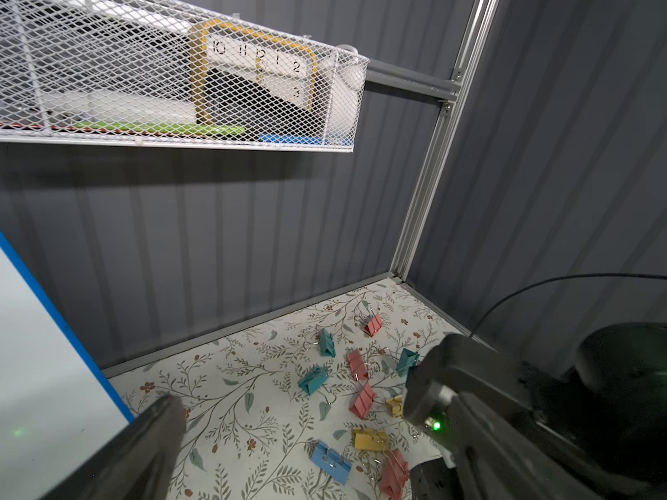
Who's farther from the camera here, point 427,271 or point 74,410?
Point 427,271.
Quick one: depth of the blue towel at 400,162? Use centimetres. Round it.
Not in frame.
